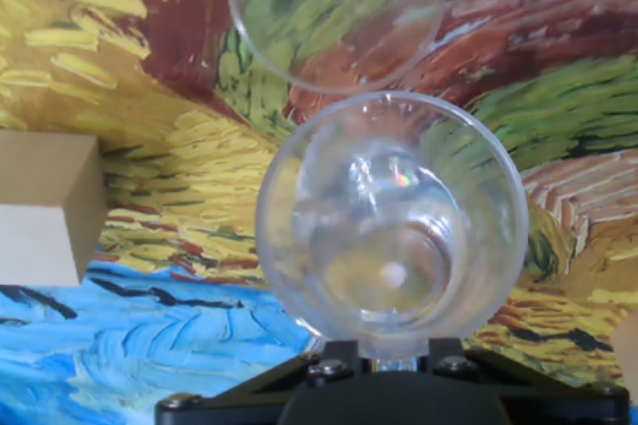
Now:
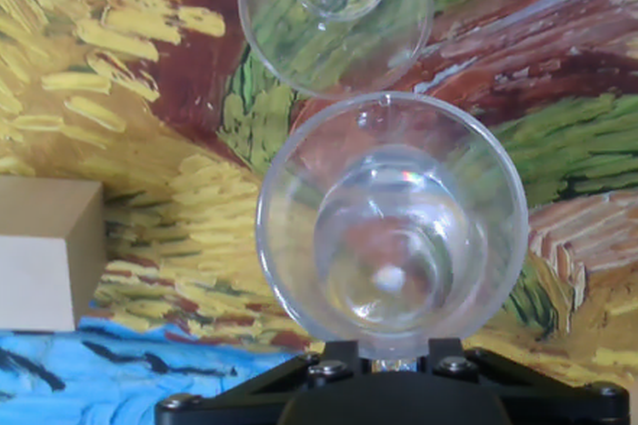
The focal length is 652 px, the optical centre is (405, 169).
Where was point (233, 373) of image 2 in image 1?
[239, 305]
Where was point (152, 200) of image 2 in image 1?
[150, 153]
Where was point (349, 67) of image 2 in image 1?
[353, 26]
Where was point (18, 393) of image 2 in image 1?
[32, 320]
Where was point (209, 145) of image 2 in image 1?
[205, 102]
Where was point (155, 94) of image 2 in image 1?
[146, 52]
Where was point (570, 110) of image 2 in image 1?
[587, 71]
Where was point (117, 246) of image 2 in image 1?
[118, 195]
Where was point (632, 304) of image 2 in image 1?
[633, 252]
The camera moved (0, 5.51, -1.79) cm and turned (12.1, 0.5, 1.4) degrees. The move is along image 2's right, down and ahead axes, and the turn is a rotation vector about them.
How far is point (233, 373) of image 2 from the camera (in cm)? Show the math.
In image 1: (239, 305)
Lens distortion: small
With the camera's turn undone = (239, 305) rotated by (-12.1, -0.5, -1.4) degrees = (226, 463)
Parallax in y = 463 - 373 = 90 px
Pixels from centre = 463 - 169 = 294 px
Depth = (focal length * move down - pixels from centre * move ahead) / parallax = (652 * 5.51 - 294 * (-1.79)) / 90 = (3592.52 - (-526.26)) / 90 = 4118.78 / 90 = 45.8 cm
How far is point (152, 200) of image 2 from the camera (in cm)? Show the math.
In image 1: (150, 153)
Lens distortion: small
With the camera's turn undone = (150, 153) rotated by (-12.1, -0.5, -1.4) degrees = (140, 299)
Parallax in y = 299 - 200 = 99 px
Pixels from centre = 299 - 169 = 130 px
Depth = (focal length * move down - pixels from centre * move ahead) / parallax = (652 * 5.51 - 130 * (-1.79)) / 99 = (3592.52 - (-232.7)) / 99 = 3825.22 / 99 = 38.6 cm
